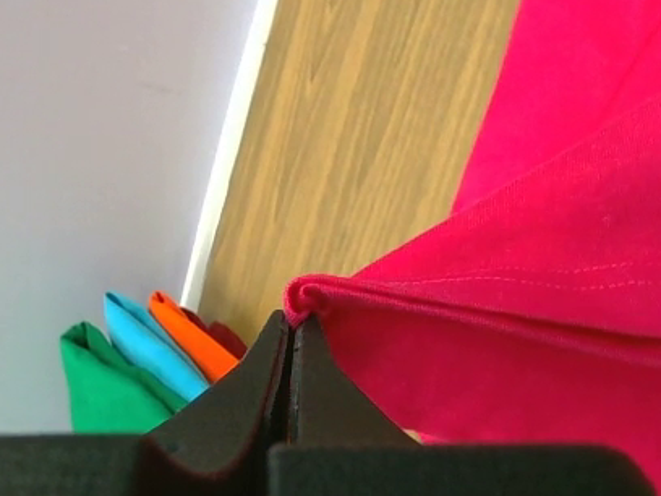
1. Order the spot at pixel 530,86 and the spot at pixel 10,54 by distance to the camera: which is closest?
the spot at pixel 530,86
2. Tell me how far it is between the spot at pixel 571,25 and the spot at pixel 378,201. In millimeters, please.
141 mm
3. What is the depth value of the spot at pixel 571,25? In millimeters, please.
267 mm
